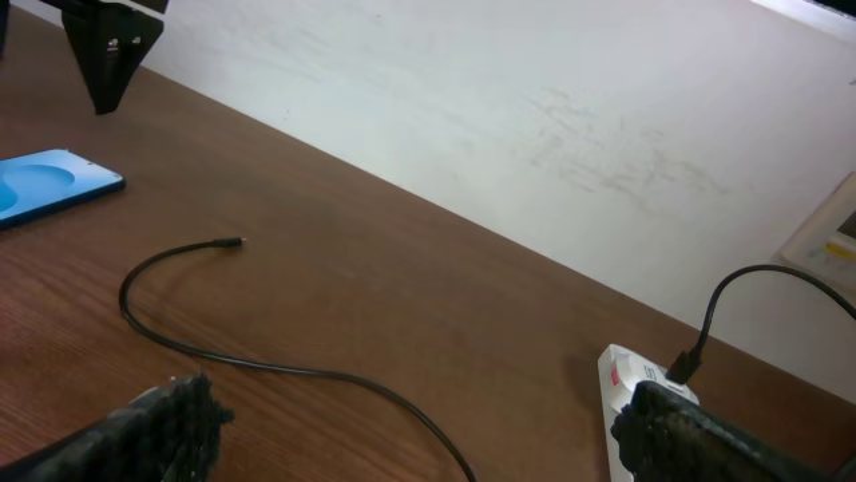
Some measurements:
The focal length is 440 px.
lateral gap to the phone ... 12.5 inches left
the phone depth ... 14.3 inches
